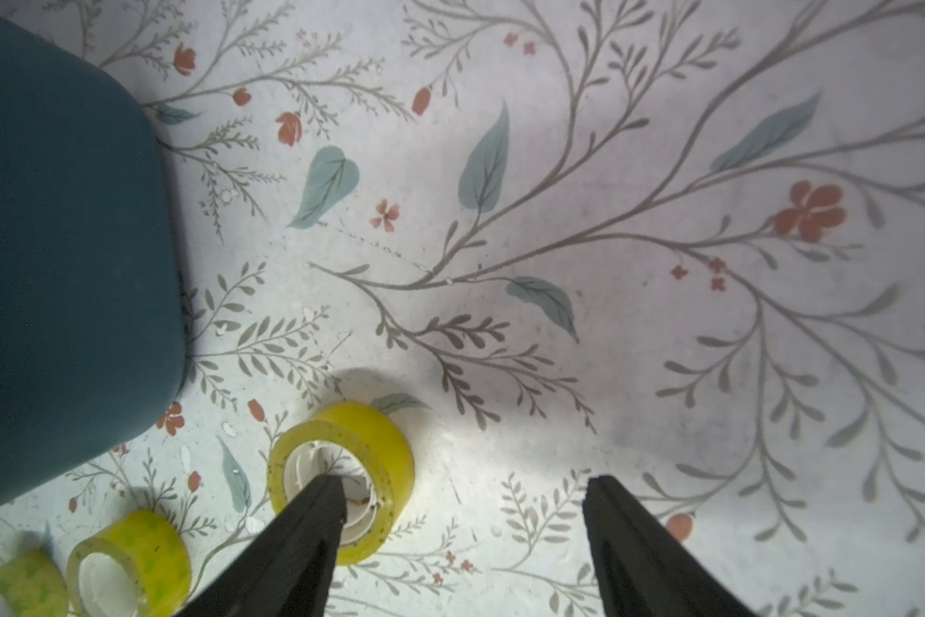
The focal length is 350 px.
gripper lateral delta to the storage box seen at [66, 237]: left: 12.0 cm
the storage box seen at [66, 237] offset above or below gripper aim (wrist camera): up: 5.6 cm
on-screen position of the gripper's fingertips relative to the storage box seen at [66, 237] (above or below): below
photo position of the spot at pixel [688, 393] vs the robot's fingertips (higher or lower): higher
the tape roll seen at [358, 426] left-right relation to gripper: left
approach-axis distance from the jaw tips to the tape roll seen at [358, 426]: 2.8 cm
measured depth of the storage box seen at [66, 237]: 10.5 cm
